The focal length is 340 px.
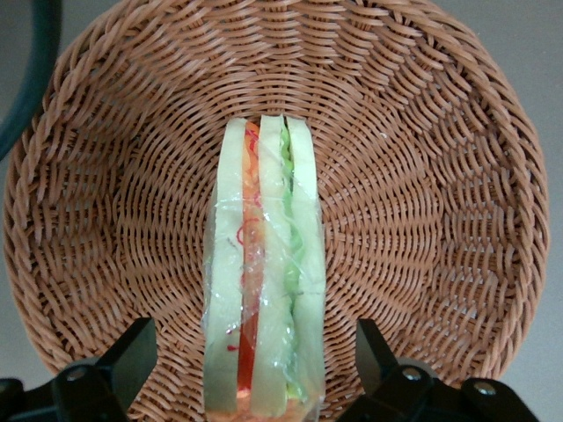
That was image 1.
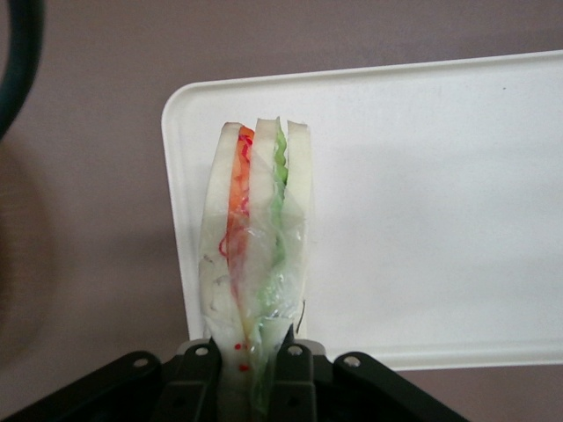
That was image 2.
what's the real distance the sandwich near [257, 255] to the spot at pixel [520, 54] 11.1 inches
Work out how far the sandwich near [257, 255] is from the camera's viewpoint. 5.3 inches
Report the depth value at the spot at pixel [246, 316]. 4.9 inches
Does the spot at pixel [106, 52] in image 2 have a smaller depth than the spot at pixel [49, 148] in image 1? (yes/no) no
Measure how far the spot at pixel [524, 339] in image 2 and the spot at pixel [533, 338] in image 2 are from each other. 0.3 inches
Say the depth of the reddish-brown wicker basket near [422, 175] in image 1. 8.6 inches
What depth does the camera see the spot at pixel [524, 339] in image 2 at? 12.4 inches
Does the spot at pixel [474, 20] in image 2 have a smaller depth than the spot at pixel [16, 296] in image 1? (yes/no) no
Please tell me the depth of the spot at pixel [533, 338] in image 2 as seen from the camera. 12.3 inches
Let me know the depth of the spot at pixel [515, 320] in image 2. 12.3 inches
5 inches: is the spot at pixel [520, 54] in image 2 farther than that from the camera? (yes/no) yes
